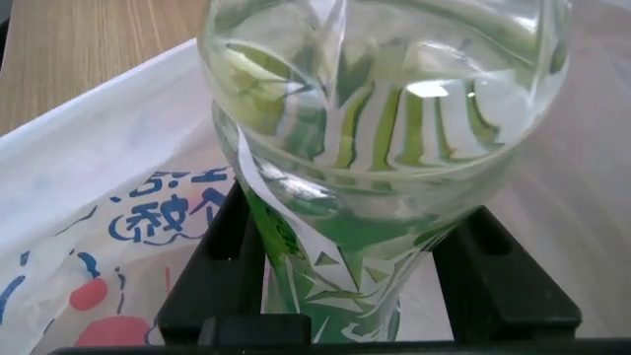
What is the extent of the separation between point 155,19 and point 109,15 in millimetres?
53

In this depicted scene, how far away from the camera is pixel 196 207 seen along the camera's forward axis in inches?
7.69

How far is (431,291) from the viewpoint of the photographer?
0.194m

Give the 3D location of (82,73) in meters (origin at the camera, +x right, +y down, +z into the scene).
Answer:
(-0.219, -0.098, 0.304)

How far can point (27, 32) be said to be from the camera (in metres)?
0.338

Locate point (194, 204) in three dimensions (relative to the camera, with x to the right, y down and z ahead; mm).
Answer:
(-72, 17, 195)

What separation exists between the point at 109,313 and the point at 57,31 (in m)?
0.330

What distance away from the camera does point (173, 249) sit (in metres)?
0.191

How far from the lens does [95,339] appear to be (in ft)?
0.541

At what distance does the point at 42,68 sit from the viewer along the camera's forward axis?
0.997ft

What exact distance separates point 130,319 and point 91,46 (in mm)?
294

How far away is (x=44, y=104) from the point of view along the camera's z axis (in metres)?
0.275

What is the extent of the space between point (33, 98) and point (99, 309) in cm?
21.6

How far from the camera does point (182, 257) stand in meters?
0.189

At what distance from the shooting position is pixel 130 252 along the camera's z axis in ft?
0.610

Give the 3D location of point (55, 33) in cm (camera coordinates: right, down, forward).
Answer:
(-27.4, -15.3, 34.1)

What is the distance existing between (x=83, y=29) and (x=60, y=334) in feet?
1.075

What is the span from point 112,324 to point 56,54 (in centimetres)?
28.9
